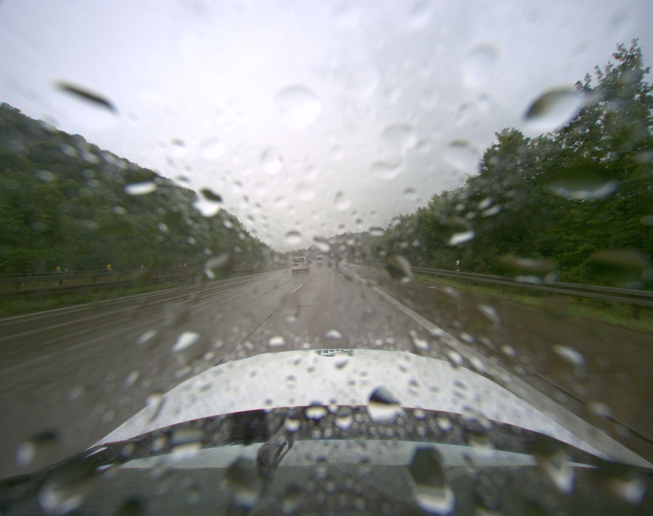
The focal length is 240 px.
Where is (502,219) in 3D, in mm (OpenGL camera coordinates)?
(12739, 2711, -18103)

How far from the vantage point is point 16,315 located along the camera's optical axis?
7781 mm

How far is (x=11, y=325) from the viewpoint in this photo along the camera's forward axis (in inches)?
304

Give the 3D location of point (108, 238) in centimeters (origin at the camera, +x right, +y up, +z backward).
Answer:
(-3634, 282, -3986)

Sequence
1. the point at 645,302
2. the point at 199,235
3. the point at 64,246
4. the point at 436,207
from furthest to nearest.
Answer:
the point at 199,235, the point at 64,246, the point at 436,207, the point at 645,302

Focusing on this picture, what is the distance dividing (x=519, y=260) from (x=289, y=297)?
46.8 feet

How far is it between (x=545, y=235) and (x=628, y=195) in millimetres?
3019

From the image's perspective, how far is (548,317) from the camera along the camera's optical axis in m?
5.99

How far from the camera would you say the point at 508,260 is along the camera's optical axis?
14646 millimetres

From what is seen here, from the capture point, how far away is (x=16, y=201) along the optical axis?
3041cm

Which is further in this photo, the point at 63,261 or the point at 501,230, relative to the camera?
the point at 63,261

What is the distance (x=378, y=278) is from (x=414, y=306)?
28349 millimetres

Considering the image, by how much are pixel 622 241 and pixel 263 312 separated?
12960 mm

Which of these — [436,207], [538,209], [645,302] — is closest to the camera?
[645,302]

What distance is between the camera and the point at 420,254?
30174mm

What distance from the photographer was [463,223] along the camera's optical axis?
20331 millimetres

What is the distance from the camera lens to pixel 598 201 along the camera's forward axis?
10.3 metres

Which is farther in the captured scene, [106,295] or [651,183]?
[106,295]

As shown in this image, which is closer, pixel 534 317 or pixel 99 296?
pixel 534 317

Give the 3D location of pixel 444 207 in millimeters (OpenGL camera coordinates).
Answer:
(10173, 4327, -21930)

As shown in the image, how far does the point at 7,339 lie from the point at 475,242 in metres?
23.8

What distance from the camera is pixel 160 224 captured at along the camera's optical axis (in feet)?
193

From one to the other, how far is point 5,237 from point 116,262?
1203 cm
